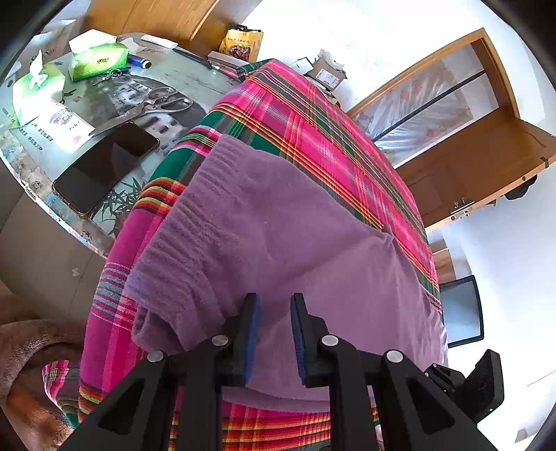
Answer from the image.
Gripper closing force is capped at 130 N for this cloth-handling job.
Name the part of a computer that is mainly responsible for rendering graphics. The GPU (graphics processing unit)
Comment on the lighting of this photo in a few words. Bright, with washed-out pale areas
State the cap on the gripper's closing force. 130 N
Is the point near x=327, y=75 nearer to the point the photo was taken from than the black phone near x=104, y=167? No.
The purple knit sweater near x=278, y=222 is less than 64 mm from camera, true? No.
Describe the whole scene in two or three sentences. A purple piece of fabric with a ribbed edge lies on a bright plaid cloth, with black gripper fingers reaching in from the bottom of the view. To the left, a patterned surface holds a dark phone, scissors and green-and-white packets. Wooden furniture and a pale floor or wall appear in the background.
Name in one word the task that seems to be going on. Folding
